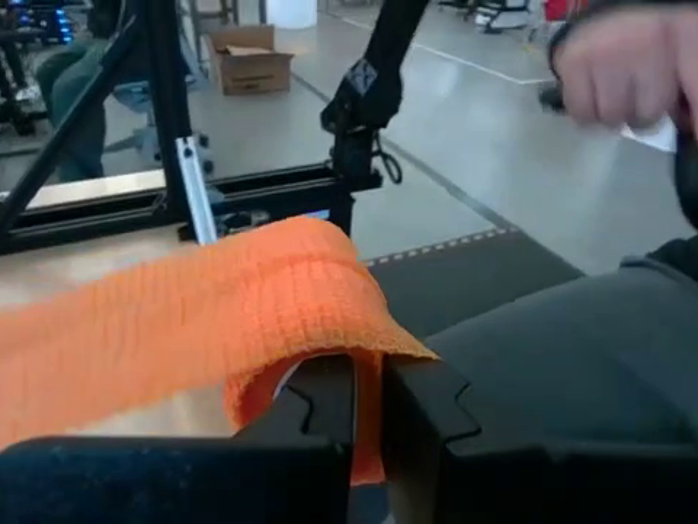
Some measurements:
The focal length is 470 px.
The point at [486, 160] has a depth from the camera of 9.0 ft.
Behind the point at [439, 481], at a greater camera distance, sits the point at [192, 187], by 1.6 ft.
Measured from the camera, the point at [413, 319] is 5.1 ft away.
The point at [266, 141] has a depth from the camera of 9.4 ft.
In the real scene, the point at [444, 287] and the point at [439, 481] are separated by 5.6 ft, point to point.
